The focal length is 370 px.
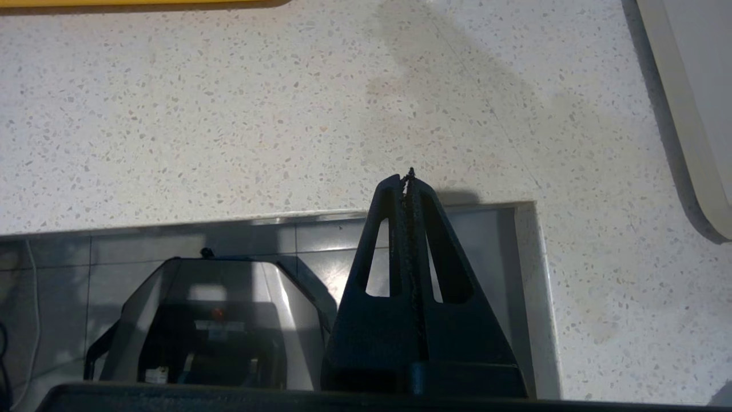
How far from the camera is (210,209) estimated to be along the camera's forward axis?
9.78 inches

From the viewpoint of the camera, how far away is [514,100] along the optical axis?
261 millimetres

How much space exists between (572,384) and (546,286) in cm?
6.0

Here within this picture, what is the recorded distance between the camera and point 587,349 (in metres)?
0.230

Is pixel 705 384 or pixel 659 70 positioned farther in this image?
pixel 659 70

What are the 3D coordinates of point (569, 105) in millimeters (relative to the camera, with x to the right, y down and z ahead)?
(144, -73, 260)

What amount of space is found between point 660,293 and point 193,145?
12.92 inches

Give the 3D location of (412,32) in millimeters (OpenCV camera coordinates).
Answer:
(33, -129, 270)

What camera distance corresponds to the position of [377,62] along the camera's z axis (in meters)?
0.266

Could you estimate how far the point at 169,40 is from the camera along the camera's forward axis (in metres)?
0.272

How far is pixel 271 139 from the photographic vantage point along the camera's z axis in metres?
0.256

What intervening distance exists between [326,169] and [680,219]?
242 mm

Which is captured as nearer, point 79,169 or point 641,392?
point 641,392

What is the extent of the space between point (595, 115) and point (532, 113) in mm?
45

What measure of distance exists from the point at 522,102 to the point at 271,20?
0.634ft

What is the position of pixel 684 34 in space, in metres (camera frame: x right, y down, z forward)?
(0.217, -0.119, 0.249)

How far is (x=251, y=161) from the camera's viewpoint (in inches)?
10.00

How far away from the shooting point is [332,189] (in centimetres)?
24.9

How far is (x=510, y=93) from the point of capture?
262 mm

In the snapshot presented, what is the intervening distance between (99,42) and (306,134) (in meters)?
0.175
